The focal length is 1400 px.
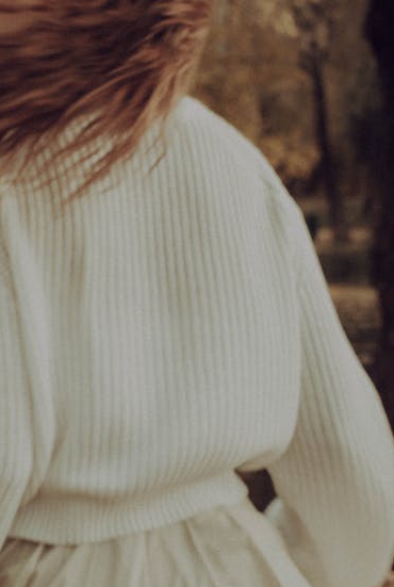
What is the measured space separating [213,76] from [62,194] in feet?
25.0

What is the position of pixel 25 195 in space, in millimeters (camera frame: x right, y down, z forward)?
(-188, -107, 1524)

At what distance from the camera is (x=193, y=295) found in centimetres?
162

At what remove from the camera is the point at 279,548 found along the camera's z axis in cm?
170

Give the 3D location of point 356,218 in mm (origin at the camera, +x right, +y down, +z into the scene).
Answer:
(3232, -1518, 28521)

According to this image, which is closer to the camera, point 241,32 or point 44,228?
point 44,228

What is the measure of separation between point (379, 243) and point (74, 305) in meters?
6.36

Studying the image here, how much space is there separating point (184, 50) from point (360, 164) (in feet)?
77.3

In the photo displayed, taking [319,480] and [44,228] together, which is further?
[319,480]

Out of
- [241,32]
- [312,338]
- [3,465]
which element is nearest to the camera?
[3,465]

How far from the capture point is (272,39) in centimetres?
1219

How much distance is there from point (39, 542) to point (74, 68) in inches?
20.5

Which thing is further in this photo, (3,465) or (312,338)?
(312,338)

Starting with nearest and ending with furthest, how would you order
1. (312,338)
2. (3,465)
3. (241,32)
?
1. (3,465)
2. (312,338)
3. (241,32)

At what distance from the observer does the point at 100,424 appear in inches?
59.2

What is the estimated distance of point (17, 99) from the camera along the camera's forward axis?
1.50 meters

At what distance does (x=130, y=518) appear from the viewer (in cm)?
156

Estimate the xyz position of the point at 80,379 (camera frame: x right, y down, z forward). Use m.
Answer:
(-0.13, 0.09, 1.51)

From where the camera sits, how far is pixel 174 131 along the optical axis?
163cm

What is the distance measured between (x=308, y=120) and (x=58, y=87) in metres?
22.9

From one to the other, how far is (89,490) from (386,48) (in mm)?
6433

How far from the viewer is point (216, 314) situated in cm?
162

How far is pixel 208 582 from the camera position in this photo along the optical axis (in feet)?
5.20
